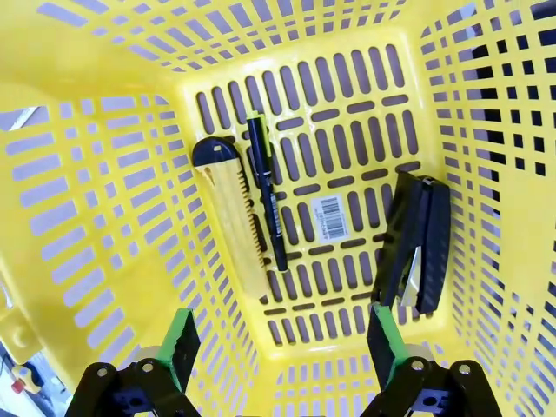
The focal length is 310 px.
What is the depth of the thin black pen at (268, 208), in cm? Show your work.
Physical size ≈ 12.9 cm
Endpoints: (253, 114), (278, 269)
Size in pixels = √((278 − 253)² + (269 − 114)²) = 157 px
Distance from the camera = focal length × physical size / size in pixels = 310 × 12.9 / 157 = 25.5 cm
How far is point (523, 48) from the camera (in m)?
0.096
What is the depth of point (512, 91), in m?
0.116
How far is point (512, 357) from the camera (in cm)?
15.3
